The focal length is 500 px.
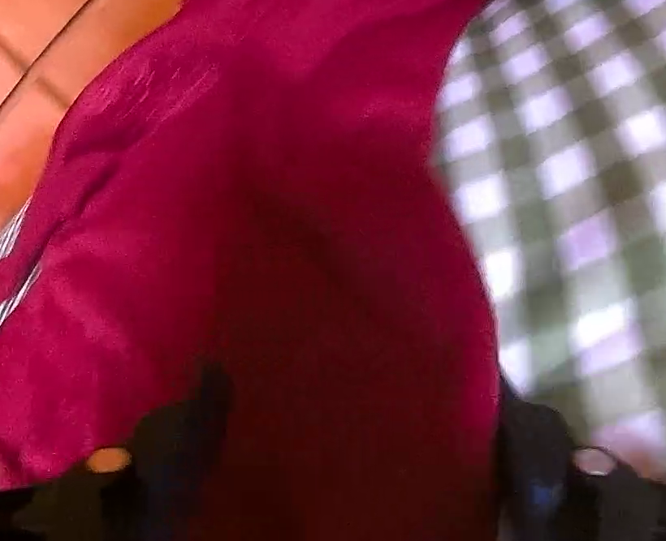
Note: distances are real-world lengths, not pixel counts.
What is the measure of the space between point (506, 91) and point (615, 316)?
0.333 ft

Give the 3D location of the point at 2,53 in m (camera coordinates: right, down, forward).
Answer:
(-0.492, -0.311, 0.564)

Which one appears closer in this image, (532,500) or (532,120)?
(532,500)

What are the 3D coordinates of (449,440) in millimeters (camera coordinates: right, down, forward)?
(25, 38, 103)

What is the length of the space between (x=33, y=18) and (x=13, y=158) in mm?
313

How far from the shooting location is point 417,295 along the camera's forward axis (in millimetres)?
133

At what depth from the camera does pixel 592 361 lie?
0.100 metres

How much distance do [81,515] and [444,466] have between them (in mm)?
73

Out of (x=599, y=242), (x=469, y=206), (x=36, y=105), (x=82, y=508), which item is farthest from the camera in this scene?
(x=36, y=105)

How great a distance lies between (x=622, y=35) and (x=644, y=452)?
0.141m

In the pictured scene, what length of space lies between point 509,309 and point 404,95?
4.34 inches

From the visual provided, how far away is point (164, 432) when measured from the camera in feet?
0.294

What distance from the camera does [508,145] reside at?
153 millimetres

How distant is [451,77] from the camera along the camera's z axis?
194mm

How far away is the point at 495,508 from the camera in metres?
0.089

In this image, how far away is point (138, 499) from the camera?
0.074m

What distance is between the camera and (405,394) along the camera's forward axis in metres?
0.117

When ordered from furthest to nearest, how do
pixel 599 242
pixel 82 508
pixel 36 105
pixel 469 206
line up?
1. pixel 36 105
2. pixel 469 206
3. pixel 599 242
4. pixel 82 508

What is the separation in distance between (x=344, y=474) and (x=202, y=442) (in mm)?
35

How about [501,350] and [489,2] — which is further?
[489,2]

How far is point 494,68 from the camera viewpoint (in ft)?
0.586

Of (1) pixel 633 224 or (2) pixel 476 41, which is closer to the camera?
(1) pixel 633 224

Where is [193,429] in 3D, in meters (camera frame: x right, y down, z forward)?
(-0.028, 0.032, 0.094)
